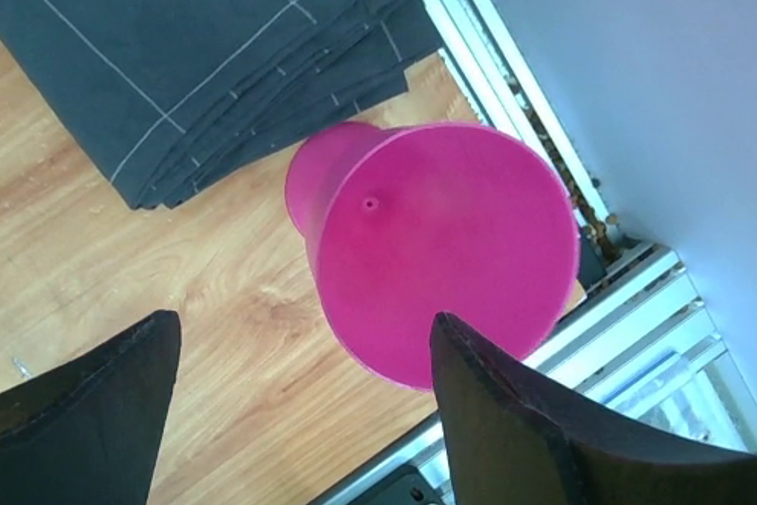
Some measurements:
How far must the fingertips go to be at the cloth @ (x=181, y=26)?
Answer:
about 0.196 m
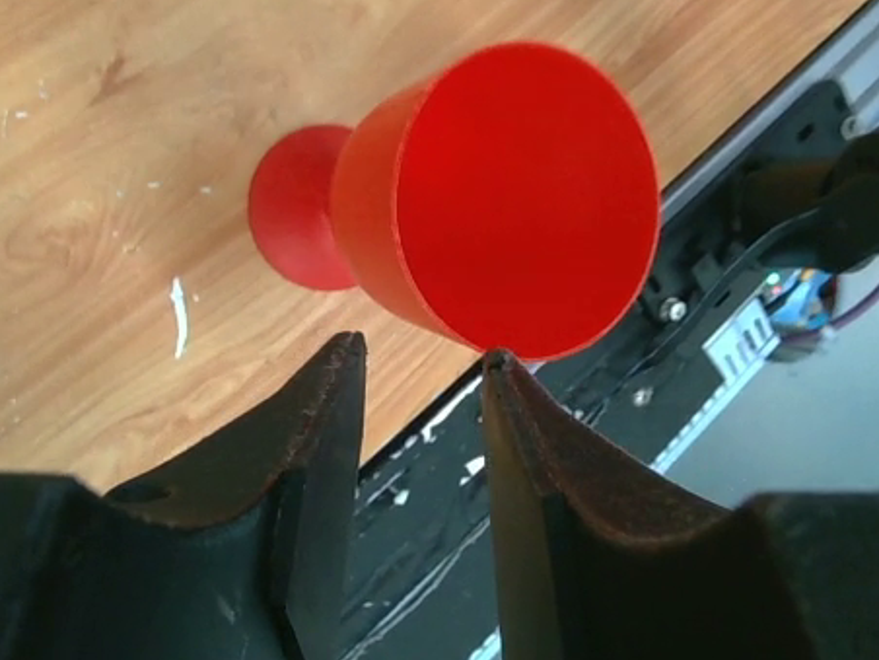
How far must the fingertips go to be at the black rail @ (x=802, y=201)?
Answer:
about 0.317 m
